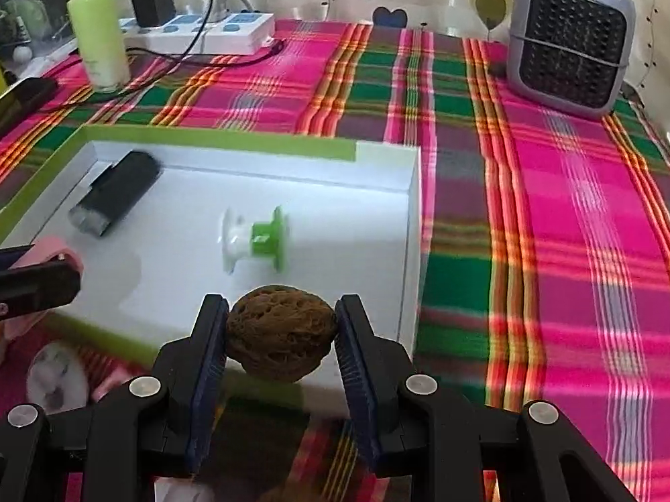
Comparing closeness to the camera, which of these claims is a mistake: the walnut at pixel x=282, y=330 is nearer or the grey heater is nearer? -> the grey heater is nearer
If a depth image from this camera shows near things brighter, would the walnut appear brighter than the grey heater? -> yes
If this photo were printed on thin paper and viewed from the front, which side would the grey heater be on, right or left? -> right
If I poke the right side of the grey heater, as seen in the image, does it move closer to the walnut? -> yes
